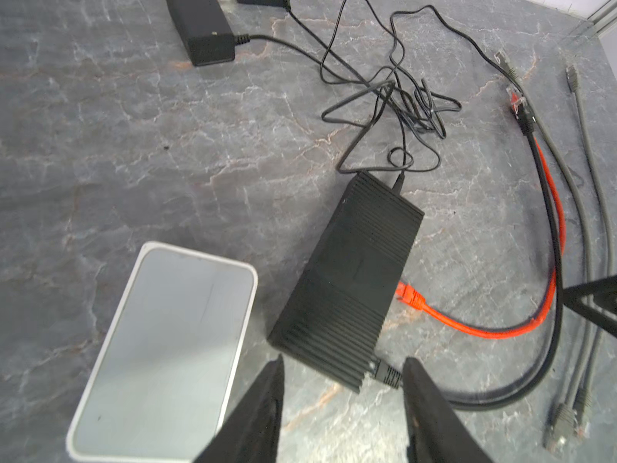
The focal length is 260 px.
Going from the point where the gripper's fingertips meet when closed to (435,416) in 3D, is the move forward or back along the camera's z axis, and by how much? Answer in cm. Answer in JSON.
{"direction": "back", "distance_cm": 3.0}

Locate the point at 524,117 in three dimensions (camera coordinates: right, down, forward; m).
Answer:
(0.282, -0.138, 0.307)

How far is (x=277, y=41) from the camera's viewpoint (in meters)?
0.248

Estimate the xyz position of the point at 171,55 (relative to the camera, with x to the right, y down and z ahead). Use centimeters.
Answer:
(-10.9, -13.3, 22.2)

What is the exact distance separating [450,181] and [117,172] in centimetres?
28.9

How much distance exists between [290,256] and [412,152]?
0.162 metres

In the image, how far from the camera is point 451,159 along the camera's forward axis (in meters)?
0.268

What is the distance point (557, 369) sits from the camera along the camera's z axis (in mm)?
240

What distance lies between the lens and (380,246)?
19.6 centimetres

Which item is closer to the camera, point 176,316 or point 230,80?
point 176,316

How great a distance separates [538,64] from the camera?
353mm

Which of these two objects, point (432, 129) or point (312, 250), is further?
point (432, 129)

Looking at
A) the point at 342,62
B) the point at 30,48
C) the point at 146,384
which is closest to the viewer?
the point at 146,384

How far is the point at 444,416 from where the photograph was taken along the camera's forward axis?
6.4cm

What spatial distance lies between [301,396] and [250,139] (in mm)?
187

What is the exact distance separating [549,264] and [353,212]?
0.837ft

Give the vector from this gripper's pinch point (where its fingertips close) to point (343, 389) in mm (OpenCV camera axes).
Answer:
(17, 60, 99)

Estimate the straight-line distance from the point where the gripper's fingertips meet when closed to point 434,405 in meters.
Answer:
0.036

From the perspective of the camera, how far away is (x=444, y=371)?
0.699ft

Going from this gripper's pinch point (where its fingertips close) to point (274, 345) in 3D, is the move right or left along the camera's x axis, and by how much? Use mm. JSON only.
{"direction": "left", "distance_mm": 31}

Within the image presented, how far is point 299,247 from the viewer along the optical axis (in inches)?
8.26

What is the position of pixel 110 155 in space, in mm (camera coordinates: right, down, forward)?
(-135, -49, 196)

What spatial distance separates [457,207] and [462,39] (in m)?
0.229

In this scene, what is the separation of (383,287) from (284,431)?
113 mm

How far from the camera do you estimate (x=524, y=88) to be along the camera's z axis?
32.6 cm

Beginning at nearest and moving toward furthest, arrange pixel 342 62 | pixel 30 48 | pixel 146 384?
pixel 146 384, pixel 30 48, pixel 342 62

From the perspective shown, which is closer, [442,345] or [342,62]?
[442,345]
